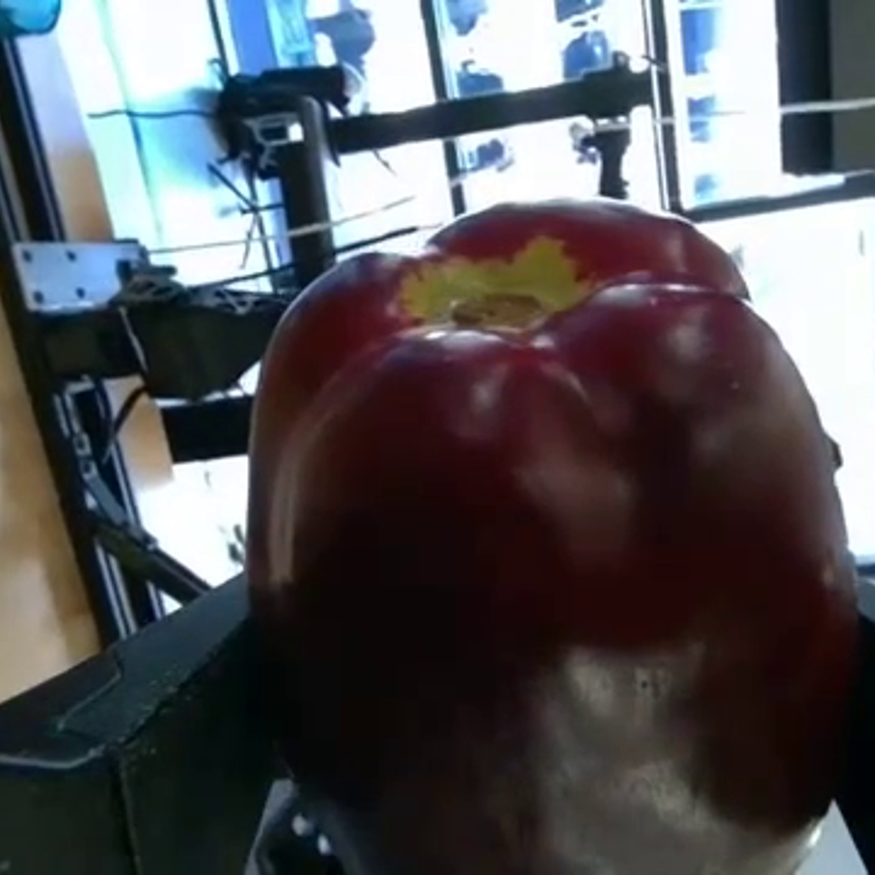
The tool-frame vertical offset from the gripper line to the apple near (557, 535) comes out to 1.0 inches up.
